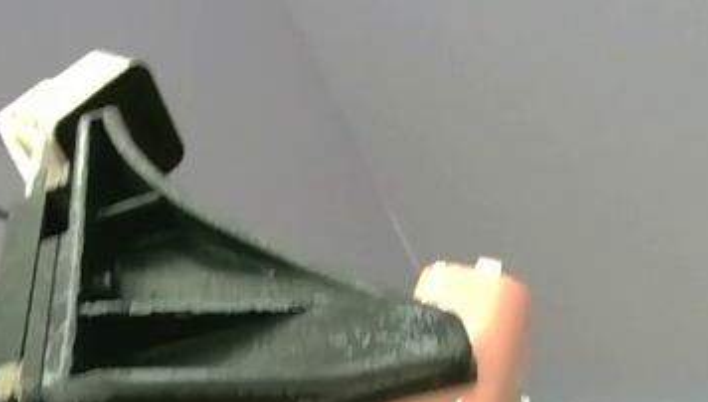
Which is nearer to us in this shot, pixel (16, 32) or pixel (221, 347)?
Pixel (221, 347).
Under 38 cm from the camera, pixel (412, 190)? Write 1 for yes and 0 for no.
0
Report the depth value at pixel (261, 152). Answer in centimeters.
72.8 cm.
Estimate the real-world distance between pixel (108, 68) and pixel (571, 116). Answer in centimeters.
42.8 cm.
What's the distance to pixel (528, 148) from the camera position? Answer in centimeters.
67.2 cm.
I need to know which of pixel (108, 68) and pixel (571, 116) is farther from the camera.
Pixel (571, 116).
